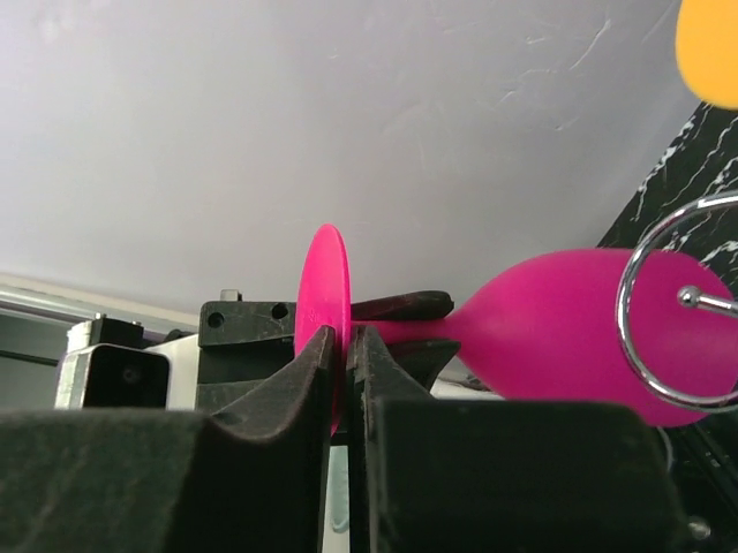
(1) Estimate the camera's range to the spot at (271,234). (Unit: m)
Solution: Approx. 0.65 metres.
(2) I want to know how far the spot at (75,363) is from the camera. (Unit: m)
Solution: Approx. 0.20 metres.
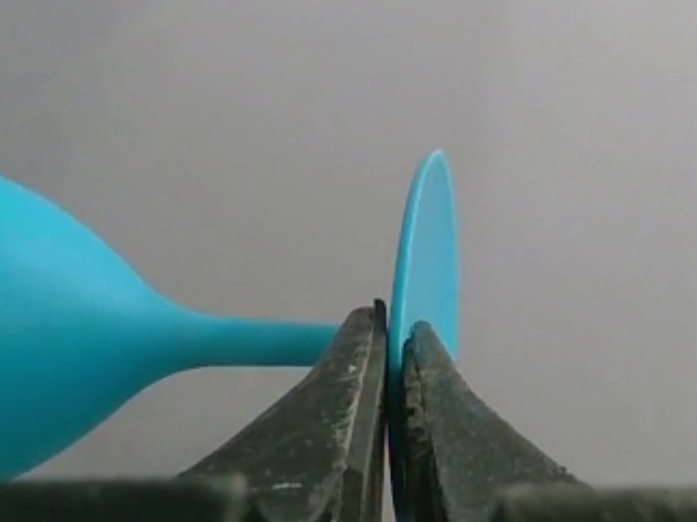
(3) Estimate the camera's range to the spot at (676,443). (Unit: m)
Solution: Approx. 0.63 metres.
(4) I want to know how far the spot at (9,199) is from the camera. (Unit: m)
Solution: Approx. 0.17 metres.
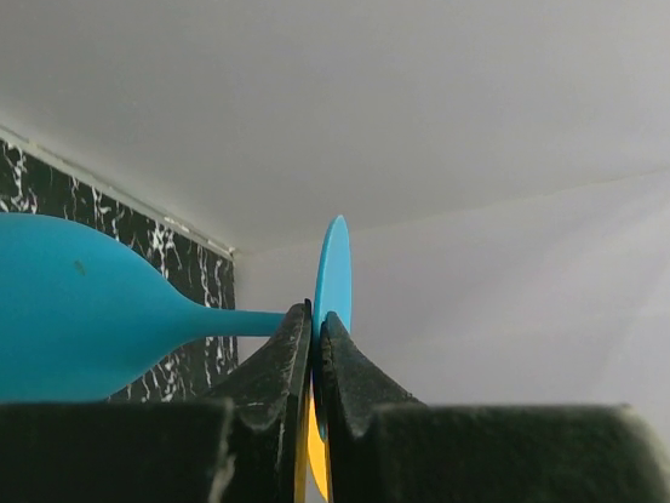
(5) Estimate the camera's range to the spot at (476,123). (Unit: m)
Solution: Approx. 0.68 metres.
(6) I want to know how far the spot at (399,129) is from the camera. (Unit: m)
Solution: Approx. 0.68 metres.
